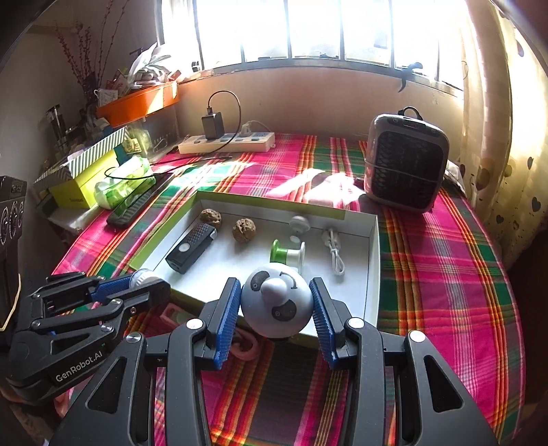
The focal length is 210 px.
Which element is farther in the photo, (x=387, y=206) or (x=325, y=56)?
(x=325, y=56)

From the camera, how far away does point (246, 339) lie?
15.3 centimetres

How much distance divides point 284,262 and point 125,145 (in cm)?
65.8

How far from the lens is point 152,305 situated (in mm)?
124

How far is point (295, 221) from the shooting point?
0.237m

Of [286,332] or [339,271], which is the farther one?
[339,271]

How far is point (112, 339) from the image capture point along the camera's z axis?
75 millimetres

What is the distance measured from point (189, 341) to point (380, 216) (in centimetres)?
27.8

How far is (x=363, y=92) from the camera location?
426mm

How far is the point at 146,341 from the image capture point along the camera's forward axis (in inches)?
2.61

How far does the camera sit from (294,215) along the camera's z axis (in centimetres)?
25.7

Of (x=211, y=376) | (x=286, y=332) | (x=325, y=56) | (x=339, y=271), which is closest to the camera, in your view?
(x=286, y=332)

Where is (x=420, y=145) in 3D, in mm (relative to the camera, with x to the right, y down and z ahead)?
(185, -106, 200)

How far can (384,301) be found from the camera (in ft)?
0.588

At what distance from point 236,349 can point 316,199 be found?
230mm

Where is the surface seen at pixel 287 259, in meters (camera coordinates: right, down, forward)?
(0.014, 0.028, 0.200)

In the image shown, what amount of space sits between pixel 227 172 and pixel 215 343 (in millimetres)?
358

